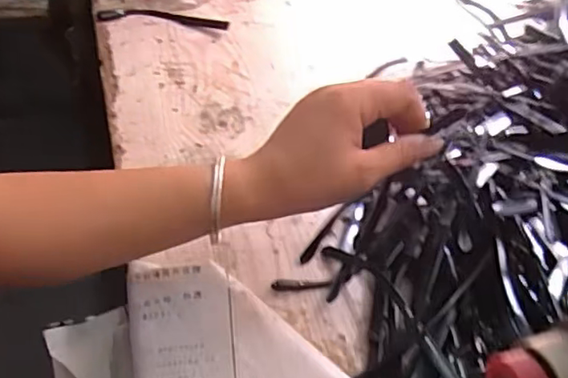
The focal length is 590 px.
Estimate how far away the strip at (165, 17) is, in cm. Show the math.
Edge pixels: (96, 12), (229, 24)
Actual span ≈ 15.6 cm
Span in pixels = √((229 − 96)² + (24 − 12)²) = 134 px
Distance from the camera = focal length × actual span / span in pixels = 590 × 15.6 / 134 = 68.7 cm
